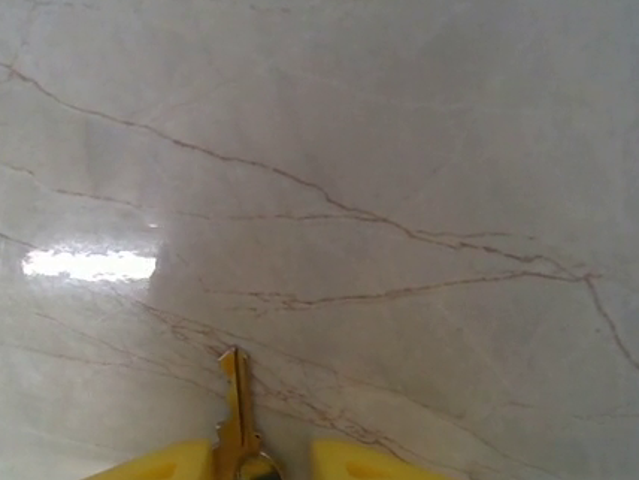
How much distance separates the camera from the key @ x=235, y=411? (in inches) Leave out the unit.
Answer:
3.4
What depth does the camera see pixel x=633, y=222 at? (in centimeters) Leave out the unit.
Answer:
7.4
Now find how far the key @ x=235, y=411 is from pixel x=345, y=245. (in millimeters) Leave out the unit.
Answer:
31
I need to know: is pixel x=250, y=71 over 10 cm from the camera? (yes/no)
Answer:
No.
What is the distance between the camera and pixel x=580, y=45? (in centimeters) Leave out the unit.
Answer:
6.7
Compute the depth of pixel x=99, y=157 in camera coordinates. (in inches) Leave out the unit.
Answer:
3.0
